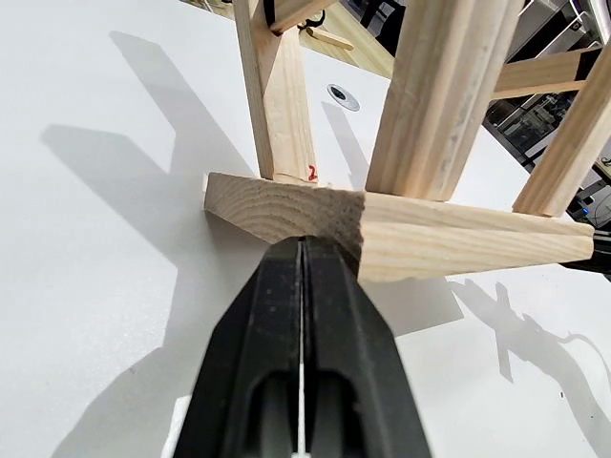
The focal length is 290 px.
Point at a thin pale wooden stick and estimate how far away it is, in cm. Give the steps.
Pixel: (446, 66)
Endpoints: (391, 83), (482, 104)
Size in the image = sqrt((482 - 391)^2 + (104 - 83)^2) = 93 px
Actual size ≈ 3.2 cm
Depth = focal length * actual size / size in the image = 290 * 3.2 / 93 = 10.0 cm
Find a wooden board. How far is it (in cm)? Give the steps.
Pixel: (402, 238)
Endpoints: (391, 280), (402, 197)
Size in the image = sqrt((402 - 391)^2 + (280 - 197)^2) = 84 px
Actual size ≈ 2.5 cm
Depth = focal length * actual size / size in the image = 290 * 2.5 / 84 = 8.6 cm
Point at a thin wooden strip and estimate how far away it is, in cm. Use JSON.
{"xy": [270, 56], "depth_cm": 16.2}
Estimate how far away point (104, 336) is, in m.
0.129
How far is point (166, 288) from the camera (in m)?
0.153
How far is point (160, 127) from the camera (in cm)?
21.9
